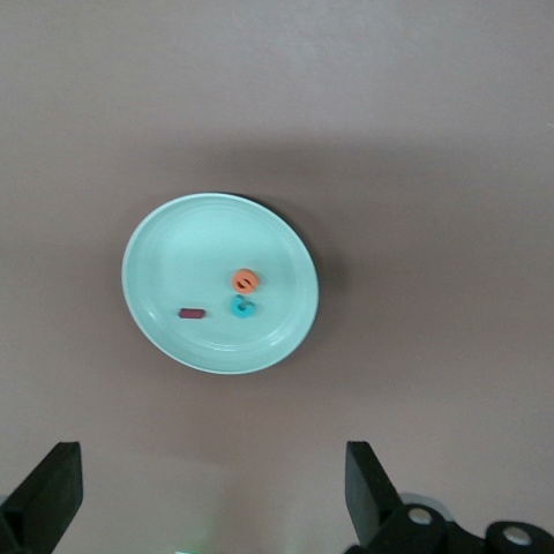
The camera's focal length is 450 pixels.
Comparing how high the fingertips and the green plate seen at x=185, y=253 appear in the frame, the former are lower.
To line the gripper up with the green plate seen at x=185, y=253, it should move 0.050 m to the left and 0.065 m up.
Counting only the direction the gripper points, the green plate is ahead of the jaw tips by 0.298 m.
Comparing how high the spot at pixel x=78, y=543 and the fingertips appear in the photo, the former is lower.
